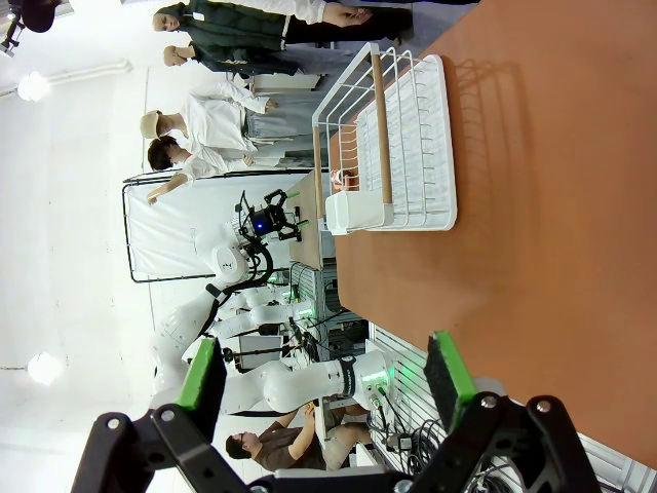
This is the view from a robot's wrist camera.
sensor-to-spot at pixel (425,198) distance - 67.3 cm
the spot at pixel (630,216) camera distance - 29.0 cm
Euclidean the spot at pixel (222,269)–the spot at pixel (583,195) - 85.5 cm
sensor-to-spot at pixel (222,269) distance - 97.2 cm
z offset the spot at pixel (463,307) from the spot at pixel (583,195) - 26.4 cm
